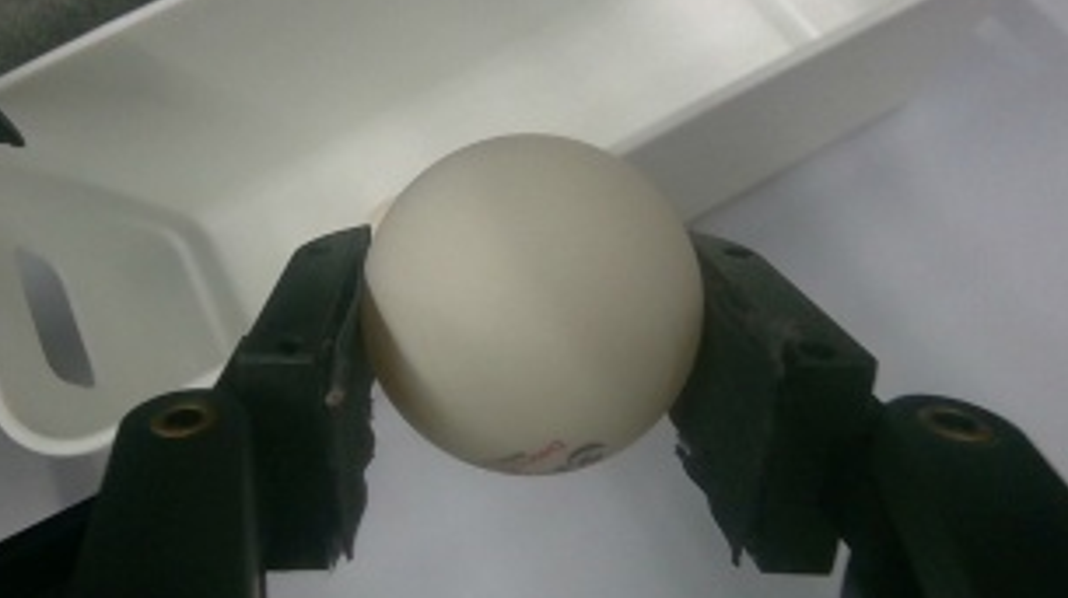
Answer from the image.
the smooth white ball located at (534, 302) aperture needed (centimeters) = 4
depth to the smooth white ball located at (534, 302) (centimeters) = 8
